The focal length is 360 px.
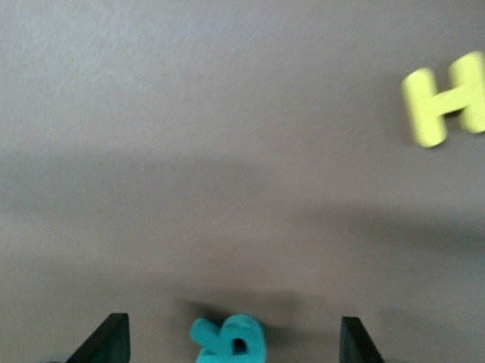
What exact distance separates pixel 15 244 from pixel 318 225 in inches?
6.01

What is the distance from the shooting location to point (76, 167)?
0.575ft

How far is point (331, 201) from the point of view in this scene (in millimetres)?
162

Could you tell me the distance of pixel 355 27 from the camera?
15.2 cm

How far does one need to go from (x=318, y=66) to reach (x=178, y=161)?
0.076 meters

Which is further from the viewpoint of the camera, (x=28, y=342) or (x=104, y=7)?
(x=28, y=342)

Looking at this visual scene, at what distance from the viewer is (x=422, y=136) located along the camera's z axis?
147 millimetres

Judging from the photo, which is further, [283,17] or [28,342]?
[28,342]

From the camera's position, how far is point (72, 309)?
18.6 cm

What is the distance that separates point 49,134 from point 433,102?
0.173 metres

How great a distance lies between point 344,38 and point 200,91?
0.218 ft

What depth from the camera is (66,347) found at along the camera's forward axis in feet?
0.621

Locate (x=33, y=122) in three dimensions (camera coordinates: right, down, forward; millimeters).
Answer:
(-99, -28, 175)

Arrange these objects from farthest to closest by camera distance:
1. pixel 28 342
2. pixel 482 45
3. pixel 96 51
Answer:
pixel 28 342 → pixel 96 51 → pixel 482 45

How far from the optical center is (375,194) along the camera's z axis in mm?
159

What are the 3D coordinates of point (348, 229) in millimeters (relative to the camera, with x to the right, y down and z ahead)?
(49, 22, 163)

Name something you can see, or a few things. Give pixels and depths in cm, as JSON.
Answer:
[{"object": "teal letter", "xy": [229, 342], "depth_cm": 16.9}]

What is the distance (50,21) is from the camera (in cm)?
16.8
